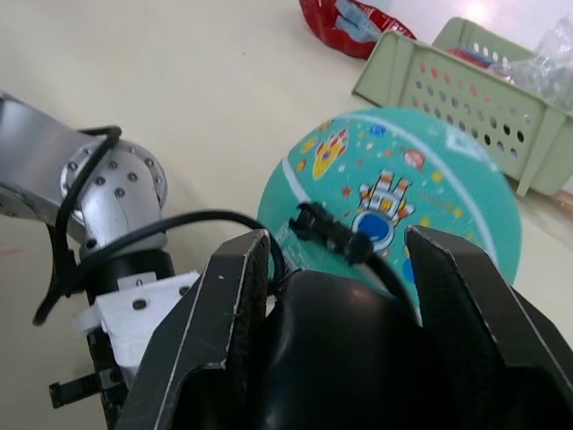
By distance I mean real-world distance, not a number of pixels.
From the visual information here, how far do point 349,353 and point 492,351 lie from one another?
0.076 feet

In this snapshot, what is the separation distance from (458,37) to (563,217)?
1.189 ft

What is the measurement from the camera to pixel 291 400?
2.56 inches

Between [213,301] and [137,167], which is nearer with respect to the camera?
[213,301]

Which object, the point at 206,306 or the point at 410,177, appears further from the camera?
the point at 410,177

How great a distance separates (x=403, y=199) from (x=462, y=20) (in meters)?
0.616

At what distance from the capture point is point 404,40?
0.519m

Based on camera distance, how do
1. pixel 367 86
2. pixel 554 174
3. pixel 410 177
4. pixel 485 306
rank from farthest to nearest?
pixel 367 86 > pixel 554 174 > pixel 410 177 > pixel 485 306

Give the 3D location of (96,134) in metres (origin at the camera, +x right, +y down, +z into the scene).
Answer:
(-0.118, -0.051, 0.255)

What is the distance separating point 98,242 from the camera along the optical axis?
0.710ft

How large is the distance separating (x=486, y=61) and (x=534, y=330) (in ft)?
2.354

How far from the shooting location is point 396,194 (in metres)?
0.214

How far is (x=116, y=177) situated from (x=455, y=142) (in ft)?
0.642

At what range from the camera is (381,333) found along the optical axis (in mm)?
76

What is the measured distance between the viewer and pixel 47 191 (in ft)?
0.738

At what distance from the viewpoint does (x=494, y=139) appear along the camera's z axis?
19.96 inches

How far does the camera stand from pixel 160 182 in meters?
0.254

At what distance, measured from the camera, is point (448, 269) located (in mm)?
74

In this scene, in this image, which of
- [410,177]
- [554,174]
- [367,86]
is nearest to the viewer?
[410,177]

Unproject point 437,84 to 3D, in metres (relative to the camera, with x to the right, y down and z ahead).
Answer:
(0.197, -0.170, 0.522)

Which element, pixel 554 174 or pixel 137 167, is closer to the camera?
pixel 137 167

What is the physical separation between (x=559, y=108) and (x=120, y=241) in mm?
477

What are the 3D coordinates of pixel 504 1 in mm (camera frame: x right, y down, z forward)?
(397, -389, 722)
